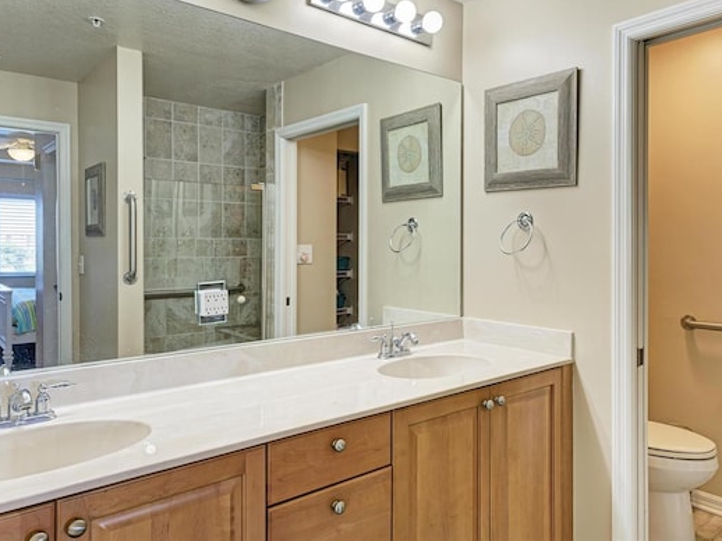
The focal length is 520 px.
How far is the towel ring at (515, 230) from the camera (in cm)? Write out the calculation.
Edge pixels: (534, 217), (500, 251)
True size ≈ 19.2 cm
Apparent size = √((534 - 500)² + (251 - 217)²) = 48 px
Distance = focal length × true size / apparent size = 520 × 19.2 / 48 = 208.0 cm
